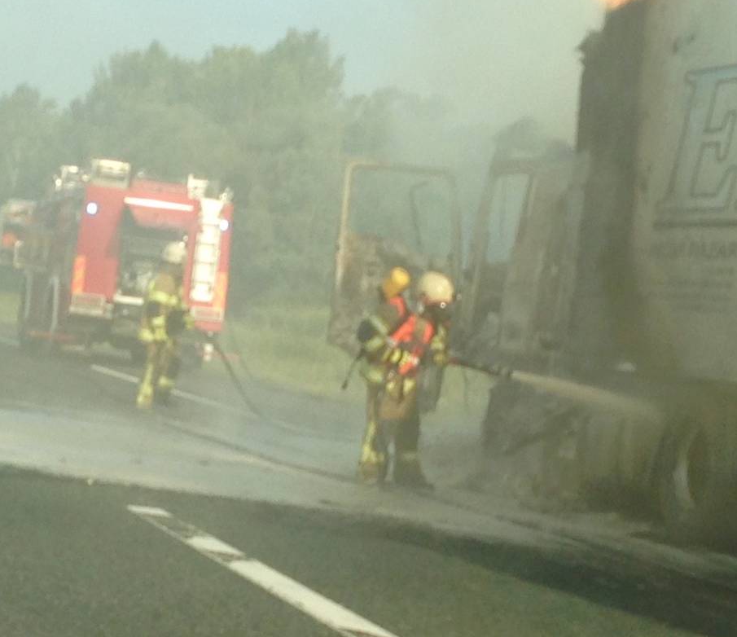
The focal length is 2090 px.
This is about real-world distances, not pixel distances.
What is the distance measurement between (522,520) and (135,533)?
4234 millimetres

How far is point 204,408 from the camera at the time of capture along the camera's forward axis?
76.8ft

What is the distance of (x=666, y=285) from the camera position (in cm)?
1355

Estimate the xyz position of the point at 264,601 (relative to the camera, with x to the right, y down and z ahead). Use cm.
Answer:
(-42, 113, 847)

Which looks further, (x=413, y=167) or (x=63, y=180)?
(x=63, y=180)

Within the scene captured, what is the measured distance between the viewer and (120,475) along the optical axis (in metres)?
13.4

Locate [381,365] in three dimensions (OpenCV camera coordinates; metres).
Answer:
(0.09, 0.34, 15.30)

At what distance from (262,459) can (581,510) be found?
2.69 metres

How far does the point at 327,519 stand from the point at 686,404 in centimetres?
271

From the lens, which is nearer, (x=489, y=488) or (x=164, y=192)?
(x=489, y=488)

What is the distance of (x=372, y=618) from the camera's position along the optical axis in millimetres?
8357

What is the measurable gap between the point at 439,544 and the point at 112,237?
2072 centimetres

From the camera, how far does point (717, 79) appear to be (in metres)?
13.0

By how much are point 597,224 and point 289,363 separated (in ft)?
75.8

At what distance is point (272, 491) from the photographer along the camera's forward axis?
13574 millimetres

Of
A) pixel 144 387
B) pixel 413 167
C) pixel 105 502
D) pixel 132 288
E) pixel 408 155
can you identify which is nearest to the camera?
pixel 105 502

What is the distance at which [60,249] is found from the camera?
106 feet

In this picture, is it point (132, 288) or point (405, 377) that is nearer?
point (405, 377)

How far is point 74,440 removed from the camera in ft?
52.6

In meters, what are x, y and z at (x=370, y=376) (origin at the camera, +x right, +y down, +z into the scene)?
(0.02, 0.42, 15.32)

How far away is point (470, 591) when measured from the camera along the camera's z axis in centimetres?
941

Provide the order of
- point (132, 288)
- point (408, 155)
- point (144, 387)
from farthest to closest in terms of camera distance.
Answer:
point (408, 155), point (132, 288), point (144, 387)

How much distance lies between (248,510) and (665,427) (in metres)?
3.10
